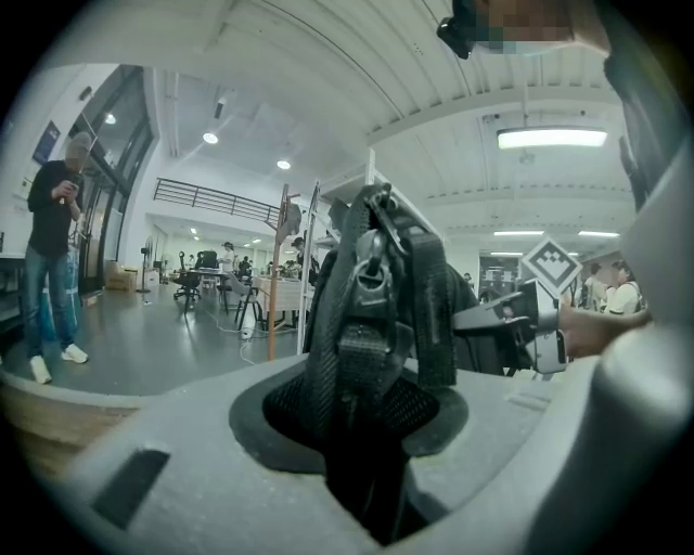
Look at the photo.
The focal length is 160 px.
Operator: What's the z-distance of the spot at pixel (407, 246) from the camera?
Robot: 0.06 m
Operator: Estimate the real-world distance between the backpack @ (374, 326) and the coat rack @ (274, 282).
Robot: 0.98 m
Operator: distance camera the backpack @ (374, 326)
Robot: 0.06 m
Operator: Tell me how far it is between the spot at pixel (207, 186) and the spot at pixel (230, 345).
Robot: 5.66 m
Operator: In this picture, how far from the camera is the coat rack @ (274, 282)?
Robot: 0.93 m
Operator: Quick one: depth of the spot at pixel (230, 345)?
Robot: 1.56 m
Operator: Which has the larger depth value, the spot at pixel (207, 186) or the spot at pixel (350, 250)?
Robot: The spot at pixel (207, 186)
Operator: Check whether the spot at pixel (483, 178) lies at a greater depth than the spot at pixel (227, 345). Yes or no?
Robot: Yes
